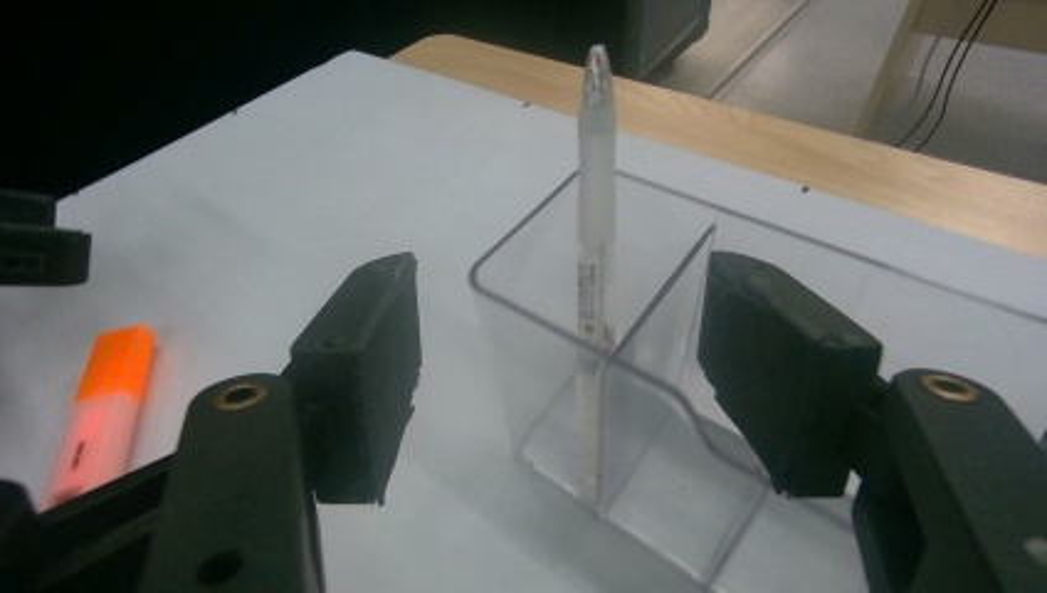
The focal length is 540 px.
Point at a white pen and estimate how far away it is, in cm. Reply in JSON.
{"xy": [598, 129], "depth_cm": 15.3}
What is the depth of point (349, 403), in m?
0.073
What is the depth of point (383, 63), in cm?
45.8
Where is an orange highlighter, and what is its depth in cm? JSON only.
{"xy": [109, 396], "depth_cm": 22.8}
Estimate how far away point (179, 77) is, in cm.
80.0
